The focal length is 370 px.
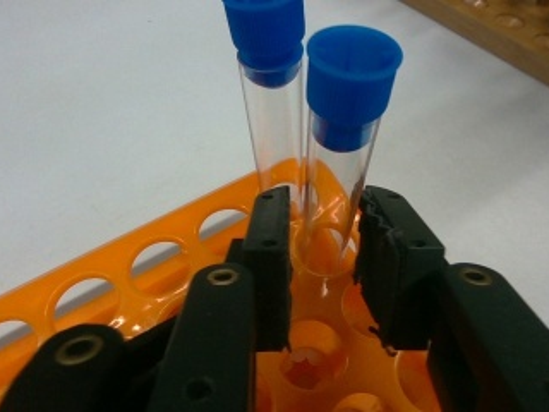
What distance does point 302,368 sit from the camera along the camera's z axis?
0.085m

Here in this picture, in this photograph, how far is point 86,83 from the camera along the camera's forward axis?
240 mm

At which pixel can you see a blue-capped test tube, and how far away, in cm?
(340, 162), 6.8 cm

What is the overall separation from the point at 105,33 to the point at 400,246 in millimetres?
279

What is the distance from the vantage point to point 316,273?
95mm

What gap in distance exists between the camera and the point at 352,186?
74 millimetres

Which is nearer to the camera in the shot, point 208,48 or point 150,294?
point 150,294

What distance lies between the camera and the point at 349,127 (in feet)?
0.196

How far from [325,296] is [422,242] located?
3.0cm

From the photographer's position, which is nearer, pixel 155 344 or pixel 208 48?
pixel 155 344

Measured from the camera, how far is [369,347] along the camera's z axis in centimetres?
8.4

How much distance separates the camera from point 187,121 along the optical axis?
21.8 centimetres

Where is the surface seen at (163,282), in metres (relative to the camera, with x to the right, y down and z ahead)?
(-0.029, 0.020, 0.100)

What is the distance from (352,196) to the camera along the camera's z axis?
3.03 inches

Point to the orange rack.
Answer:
(143, 265)

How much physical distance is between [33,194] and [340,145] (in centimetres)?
18.4

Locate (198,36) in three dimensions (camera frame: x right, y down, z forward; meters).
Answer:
(-0.054, -0.120, 0.266)

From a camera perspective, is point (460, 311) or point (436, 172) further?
point (436, 172)

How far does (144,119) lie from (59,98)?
0.059m
